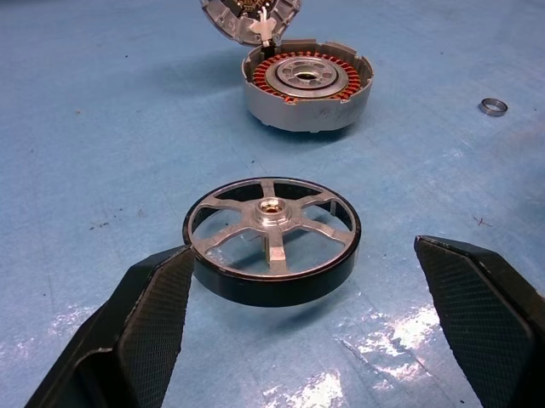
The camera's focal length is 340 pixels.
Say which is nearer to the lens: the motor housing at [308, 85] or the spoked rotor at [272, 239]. spoked rotor
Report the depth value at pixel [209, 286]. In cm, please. 13.6
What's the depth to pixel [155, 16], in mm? 341
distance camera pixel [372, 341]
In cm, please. 14.9
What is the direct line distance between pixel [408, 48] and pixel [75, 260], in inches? 13.2
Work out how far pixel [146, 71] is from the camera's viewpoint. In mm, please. 277
